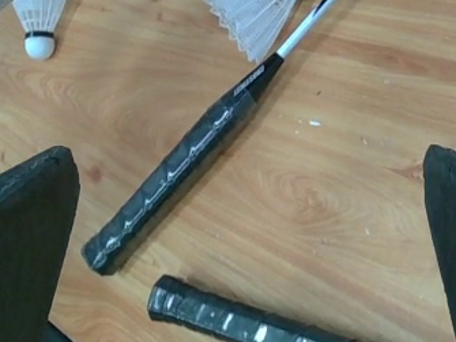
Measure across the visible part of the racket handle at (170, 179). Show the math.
Real span ~ 19.9 cm
Edge pixels: (91, 267), (280, 59)
Span in pixels = sqrt((280 - 91)**2 + (267 - 59)**2) = 281 px
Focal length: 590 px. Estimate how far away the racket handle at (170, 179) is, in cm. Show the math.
Distance from the camera = focal length * real span / span in pixels = 590 * 19.9 / 281 = 41.8 cm
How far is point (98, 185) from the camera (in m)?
0.471
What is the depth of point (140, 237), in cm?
41.8
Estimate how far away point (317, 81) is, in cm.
39.3
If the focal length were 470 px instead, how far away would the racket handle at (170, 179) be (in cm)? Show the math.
Distance from the camera = focal length * real span / span in pixels = 470 * 19.9 / 281 = 33.3 cm
